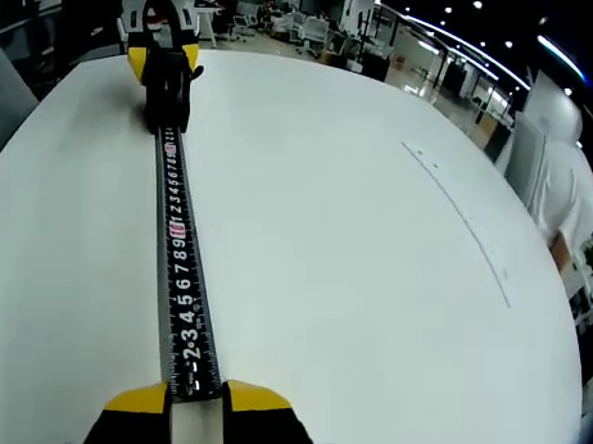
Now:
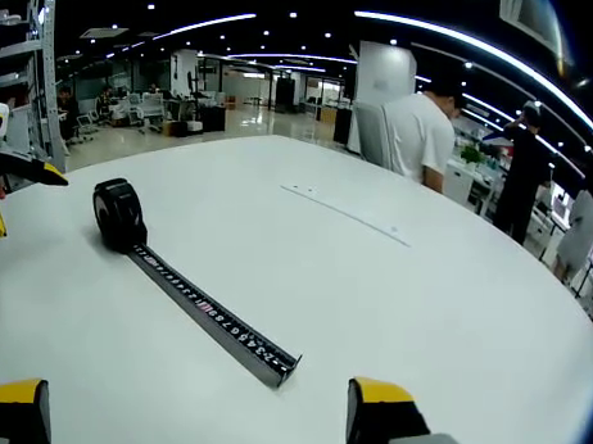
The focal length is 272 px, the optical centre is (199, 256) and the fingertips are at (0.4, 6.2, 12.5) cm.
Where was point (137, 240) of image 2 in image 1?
[175, 122]
